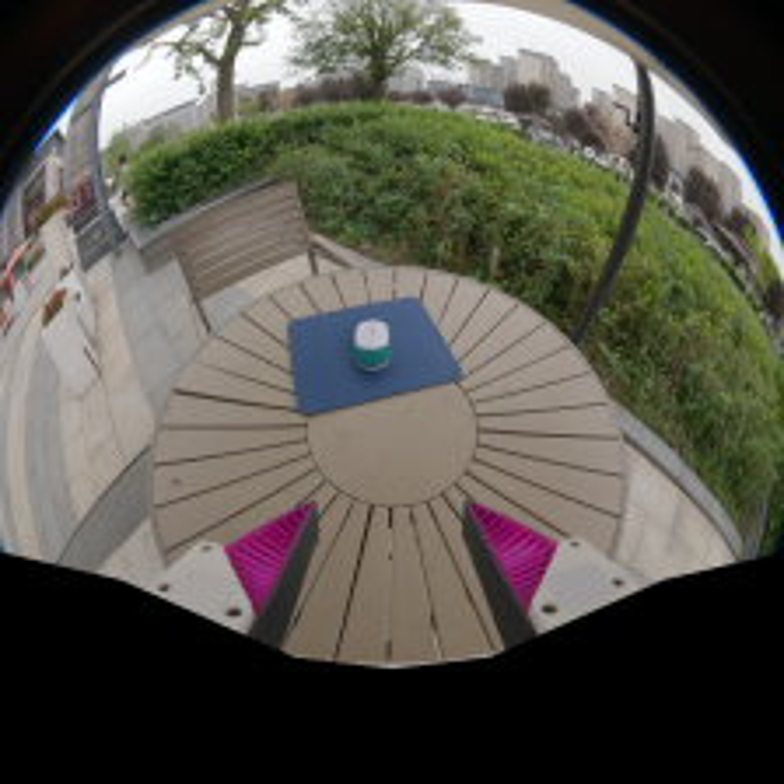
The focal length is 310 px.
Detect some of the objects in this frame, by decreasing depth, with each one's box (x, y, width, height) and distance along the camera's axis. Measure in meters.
wooden chair: [172, 182, 178, 150]; 0.824 m
blue placemat: [287, 298, 175, 118]; 0.464 m
teal and white cup: [354, 322, 38, 49]; 0.455 m

